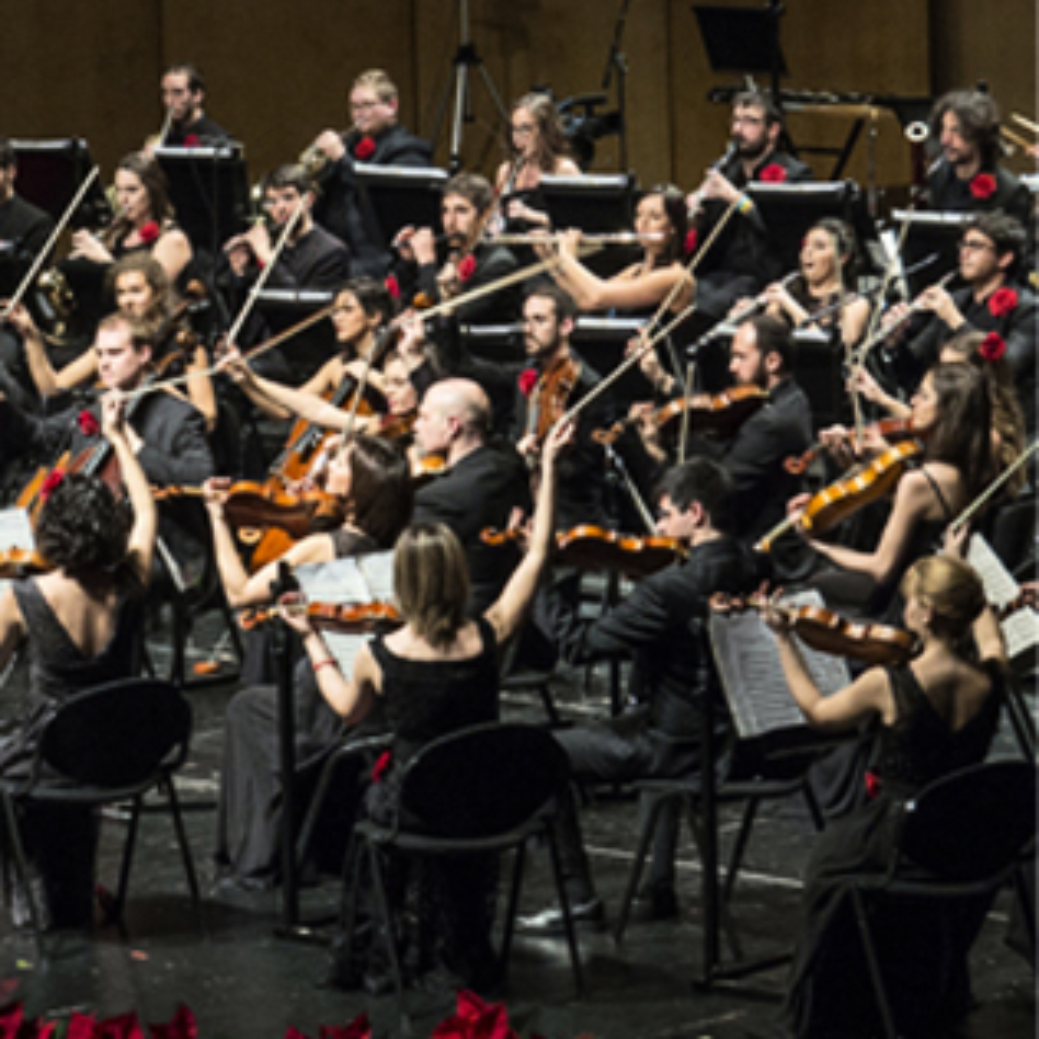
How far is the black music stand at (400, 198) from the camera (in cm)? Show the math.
Edges: (352, 176), (449, 176)
True size: about 36.2 cm
Size in the image = 449 - 352 = 97 px
Focal length: about 4860 px
Depth = focal length * true size / size in the image = 4860 * 36.2 / 97 = 1813.7 cm
